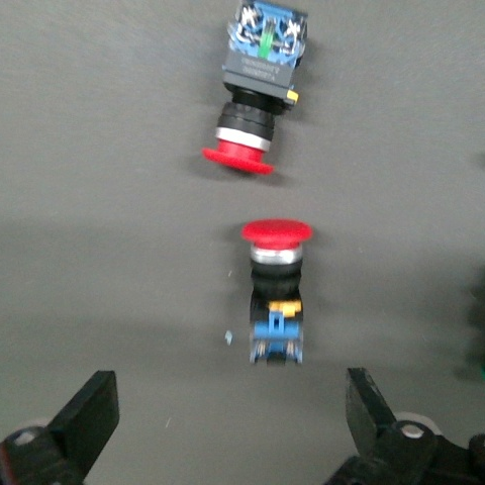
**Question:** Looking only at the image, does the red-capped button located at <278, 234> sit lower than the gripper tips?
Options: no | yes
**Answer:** no

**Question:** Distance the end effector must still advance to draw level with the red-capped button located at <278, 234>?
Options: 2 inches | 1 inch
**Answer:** 2 inches

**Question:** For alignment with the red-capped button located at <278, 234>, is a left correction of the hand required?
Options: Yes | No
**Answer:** No

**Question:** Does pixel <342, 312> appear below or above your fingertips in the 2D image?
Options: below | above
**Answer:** above

